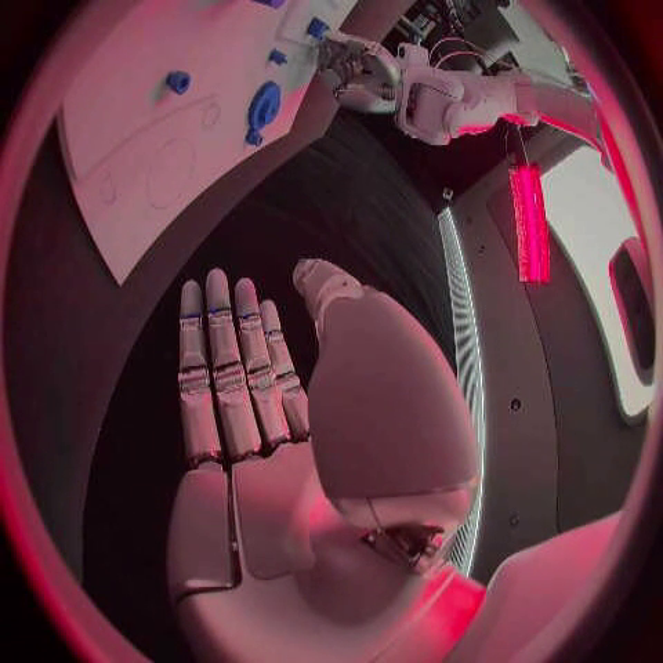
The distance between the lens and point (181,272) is 0.25 metres.
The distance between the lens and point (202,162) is 0.15 metres.
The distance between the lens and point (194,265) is 0.26 metres.
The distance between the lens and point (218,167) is 0.19 metres.
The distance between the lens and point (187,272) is 0.25 metres.
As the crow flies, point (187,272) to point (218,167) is 0.15 metres.
